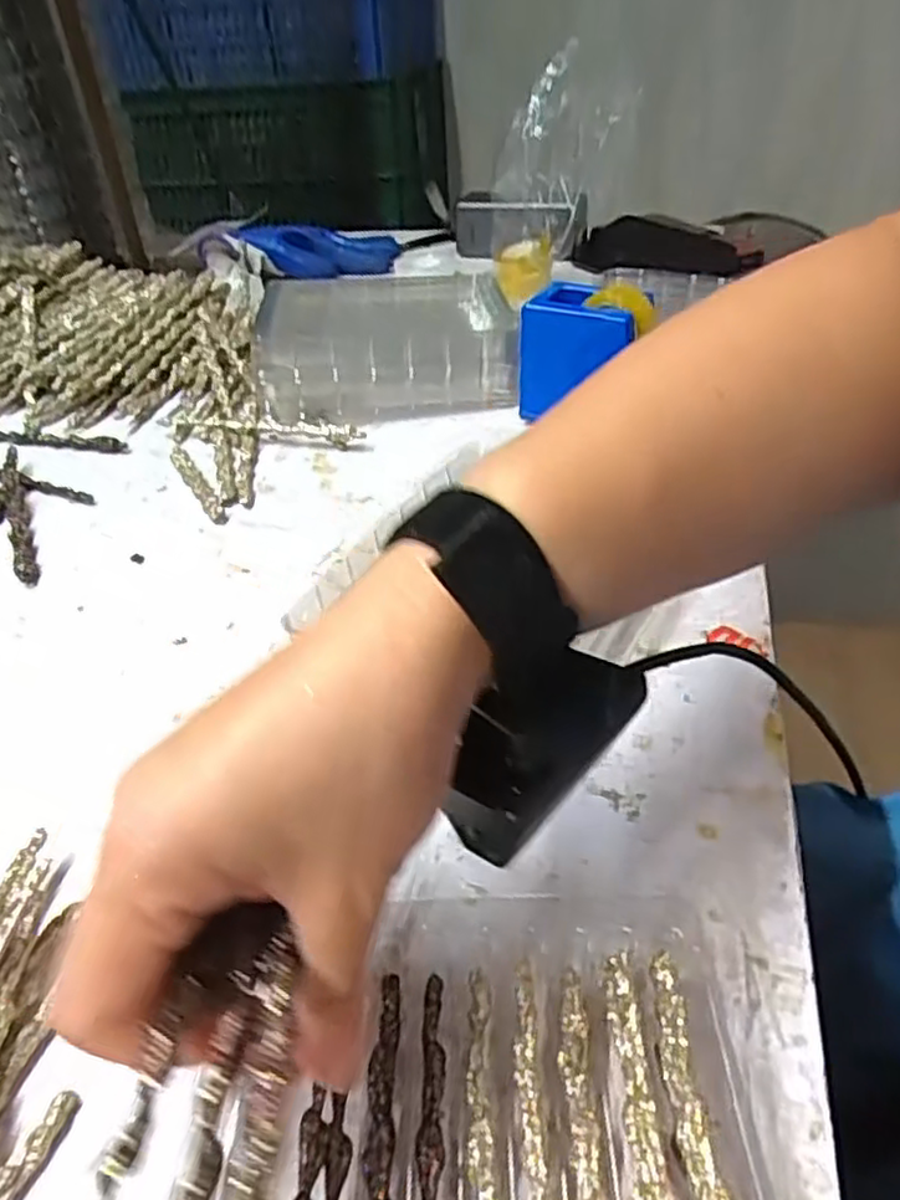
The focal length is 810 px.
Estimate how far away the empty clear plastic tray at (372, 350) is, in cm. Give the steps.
Edges: (256, 357), (518, 345)
Actual size: about 19.5 cm
Size in the image = sqrt((518 - 256)^2 + (357 - 345)^2) = 262 px
Depth = focal length * actual size / size in the image = 810 * 19.5 / 262 = 60.3 cm
